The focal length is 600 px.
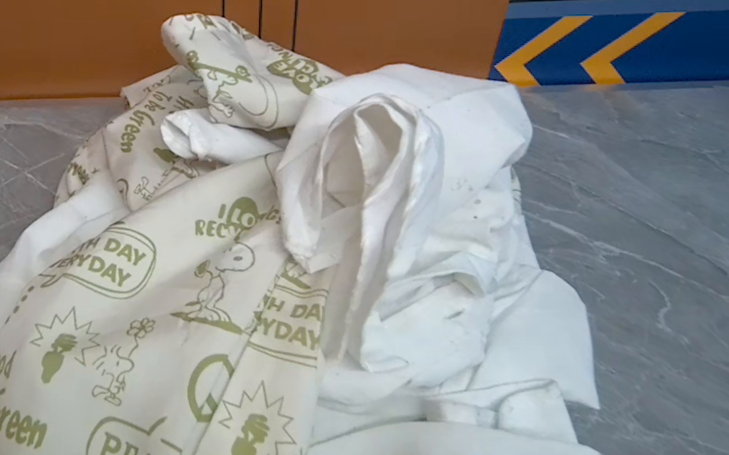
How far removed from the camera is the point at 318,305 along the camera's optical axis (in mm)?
295

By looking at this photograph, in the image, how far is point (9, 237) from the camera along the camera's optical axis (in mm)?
421

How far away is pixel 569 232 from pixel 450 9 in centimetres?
24.2

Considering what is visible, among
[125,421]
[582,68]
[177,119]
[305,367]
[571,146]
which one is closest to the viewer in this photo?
[125,421]

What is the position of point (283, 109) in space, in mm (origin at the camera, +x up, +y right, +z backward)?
(61, -45, -335)

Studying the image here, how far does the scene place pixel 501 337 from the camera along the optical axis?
36.8 cm

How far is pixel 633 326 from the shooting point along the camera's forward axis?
0.473 meters

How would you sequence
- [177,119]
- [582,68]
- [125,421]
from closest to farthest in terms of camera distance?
1. [125,421]
2. [177,119]
3. [582,68]

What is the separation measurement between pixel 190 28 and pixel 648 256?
36.2 cm

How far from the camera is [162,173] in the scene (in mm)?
377

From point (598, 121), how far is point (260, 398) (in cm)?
47.4

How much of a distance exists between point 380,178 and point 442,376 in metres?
0.110

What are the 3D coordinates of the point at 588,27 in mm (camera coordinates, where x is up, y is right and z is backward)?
(188, 203, -697)

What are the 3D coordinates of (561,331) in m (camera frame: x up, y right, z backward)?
(-0.050, 0.096, -0.389)

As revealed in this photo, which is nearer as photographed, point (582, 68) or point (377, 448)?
point (377, 448)

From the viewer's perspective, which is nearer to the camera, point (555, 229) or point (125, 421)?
point (125, 421)

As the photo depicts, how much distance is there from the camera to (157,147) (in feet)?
1.255

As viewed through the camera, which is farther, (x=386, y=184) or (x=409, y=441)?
(x=409, y=441)

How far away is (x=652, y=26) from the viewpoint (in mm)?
711

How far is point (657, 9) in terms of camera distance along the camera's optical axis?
700 mm

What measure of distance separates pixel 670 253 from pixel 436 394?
0.269 meters

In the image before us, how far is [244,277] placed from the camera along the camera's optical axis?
294 mm

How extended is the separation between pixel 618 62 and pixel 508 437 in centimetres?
53.2
